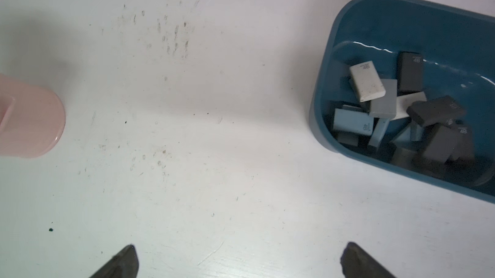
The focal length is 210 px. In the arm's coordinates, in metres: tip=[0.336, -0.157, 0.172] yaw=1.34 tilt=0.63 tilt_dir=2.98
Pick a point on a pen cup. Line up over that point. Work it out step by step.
Pen cup: pixel (14, 123)
Spot straight below the gripper: (248, 203)
Offset right in the image ≈ -0.248 m
Offset up in the image ≈ 0.085 m
Image right, in the arm's axes = (cos(yaw), sin(yaw)) = (cos(1.34), sin(1.34)) = (0.229, 0.973)
Image up, in the arm's axes = (-sin(yaw), cos(yaw)) = (-0.973, 0.229)
Move = offset right × image right + offset up × image up = -0.248 × (0.229, 0.973) + 0.085 × (-0.973, 0.229) = (-0.139, -0.222) m
New position = tip + move = (0.336, -0.157) + (-0.139, -0.222) = (0.197, -0.379) m
Distance to move = √((-0.139)² + (-0.222)²) = 0.262 m
Lined up before moving (within 0.02 m)? 0.262 ≥ 0.02, so no
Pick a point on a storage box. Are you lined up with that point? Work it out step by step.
Storage box: pixel (412, 20)
Spot straight below the gripper: (248, 203)
Offset right in the image ≈ 0.179 m
Offset up in the image ≈ 0.186 m
Image right, in the arm's axes = (cos(yaw), sin(yaw)) = (cos(1.34), sin(1.34)) = (0.229, 0.973)
Image up, in the arm's axes = (-sin(yaw), cos(yaw)) = (-0.973, 0.229)
Move = offset right × image right + offset up × image up = 0.179 × (0.229, 0.973) + 0.186 × (-0.973, 0.229) = (-0.140, 0.217) m
New position = tip + move = (0.336, -0.157) + (-0.140, 0.217) = (0.196, 0.060) m
Distance to move = √((-0.140)² + 0.217²) = 0.258 m
Lined up (within 0.02 m)? 0.258 ≥ 0.02, so no
